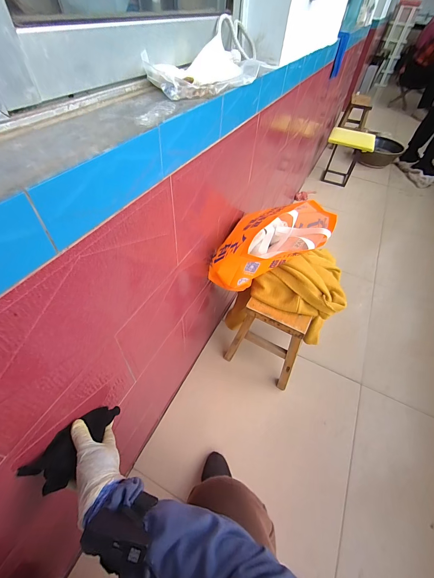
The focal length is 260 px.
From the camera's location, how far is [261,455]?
834 mm

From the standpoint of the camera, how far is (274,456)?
32.76 inches

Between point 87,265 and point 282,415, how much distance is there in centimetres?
82.7

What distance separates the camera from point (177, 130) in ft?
1.27

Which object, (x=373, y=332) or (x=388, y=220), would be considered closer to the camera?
(x=373, y=332)

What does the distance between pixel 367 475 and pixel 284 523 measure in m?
0.29

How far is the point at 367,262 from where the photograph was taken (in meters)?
1.40

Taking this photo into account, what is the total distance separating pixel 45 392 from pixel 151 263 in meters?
0.24

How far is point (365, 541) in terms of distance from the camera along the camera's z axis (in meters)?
0.70

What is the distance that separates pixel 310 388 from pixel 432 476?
1.338ft

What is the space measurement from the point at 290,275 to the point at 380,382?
2.088 feet

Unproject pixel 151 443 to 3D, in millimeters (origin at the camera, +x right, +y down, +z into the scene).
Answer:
(-203, 479, 818)

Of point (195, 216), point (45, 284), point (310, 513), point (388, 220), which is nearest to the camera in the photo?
point (45, 284)

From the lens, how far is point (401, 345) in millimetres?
1100

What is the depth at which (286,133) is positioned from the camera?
96.9 cm

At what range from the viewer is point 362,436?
870 mm

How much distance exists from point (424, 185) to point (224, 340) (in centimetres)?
205.9

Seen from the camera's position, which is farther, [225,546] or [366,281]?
[366,281]

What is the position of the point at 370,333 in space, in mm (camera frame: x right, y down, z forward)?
(672, 194, 1156)

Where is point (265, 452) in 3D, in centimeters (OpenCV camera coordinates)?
(15.4, 52.1, 83.9)

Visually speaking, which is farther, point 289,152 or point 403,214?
point 403,214

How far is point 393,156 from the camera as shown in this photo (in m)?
2.12

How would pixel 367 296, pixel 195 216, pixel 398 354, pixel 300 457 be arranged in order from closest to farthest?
pixel 195 216 < pixel 300 457 < pixel 398 354 < pixel 367 296
